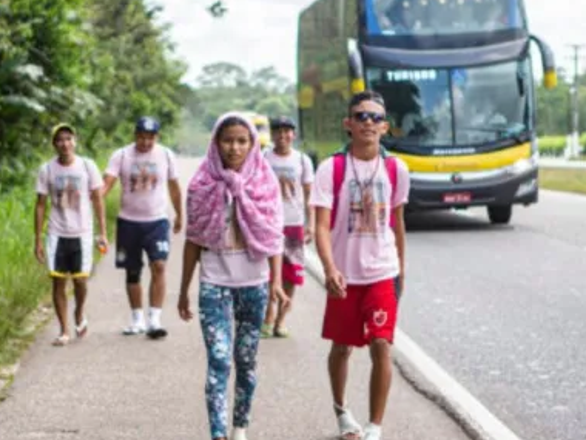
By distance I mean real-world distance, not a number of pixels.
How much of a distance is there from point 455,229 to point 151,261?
428 inches

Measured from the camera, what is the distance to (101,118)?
30453mm

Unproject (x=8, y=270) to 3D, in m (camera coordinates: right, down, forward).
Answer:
(-2.38, 0.43, 10.37)

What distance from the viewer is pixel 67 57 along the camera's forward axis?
21.2m

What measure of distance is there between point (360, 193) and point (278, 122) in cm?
369

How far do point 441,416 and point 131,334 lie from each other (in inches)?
139

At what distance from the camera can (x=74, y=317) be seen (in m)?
9.71

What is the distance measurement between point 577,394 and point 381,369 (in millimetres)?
1830

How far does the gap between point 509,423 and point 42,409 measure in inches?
97.1

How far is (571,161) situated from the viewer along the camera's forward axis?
221 ft

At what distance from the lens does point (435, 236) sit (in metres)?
18.3

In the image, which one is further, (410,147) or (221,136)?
(410,147)

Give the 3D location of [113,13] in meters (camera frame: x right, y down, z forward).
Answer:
(-5.39, -6.20, 37.23)

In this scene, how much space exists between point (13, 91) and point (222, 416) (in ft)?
48.2

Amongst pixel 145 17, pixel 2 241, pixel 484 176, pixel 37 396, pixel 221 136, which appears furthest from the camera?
pixel 145 17

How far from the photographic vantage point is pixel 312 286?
12.8 meters

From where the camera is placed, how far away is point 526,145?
64.1 feet

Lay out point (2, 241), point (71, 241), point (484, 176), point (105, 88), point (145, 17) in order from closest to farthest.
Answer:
point (71, 241) < point (2, 241) < point (484, 176) < point (105, 88) < point (145, 17)

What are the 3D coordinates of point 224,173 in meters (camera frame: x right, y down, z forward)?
(-0.32, -0.22, 5.82)

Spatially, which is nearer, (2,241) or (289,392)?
(289,392)

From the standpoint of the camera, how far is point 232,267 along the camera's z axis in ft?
19.1

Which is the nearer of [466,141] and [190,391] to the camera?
[190,391]

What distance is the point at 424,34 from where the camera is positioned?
19.4 meters
